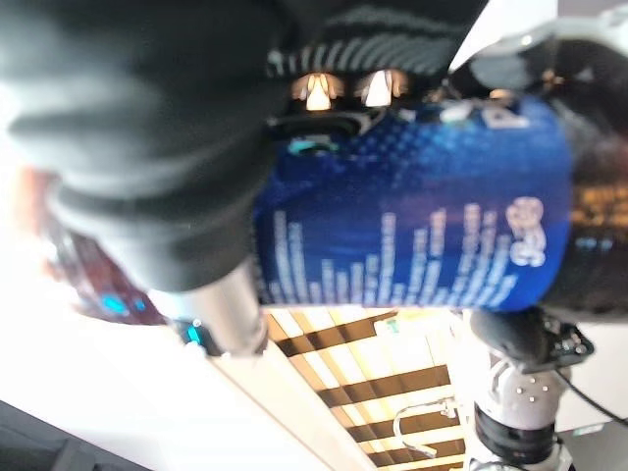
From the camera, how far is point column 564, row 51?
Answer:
2.7 in
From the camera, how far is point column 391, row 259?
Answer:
3.2 in
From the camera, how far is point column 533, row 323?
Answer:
4.3 in
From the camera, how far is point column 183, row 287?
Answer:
2.9 in
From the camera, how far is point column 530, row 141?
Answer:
3.1 in
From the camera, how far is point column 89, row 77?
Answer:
1.8 in
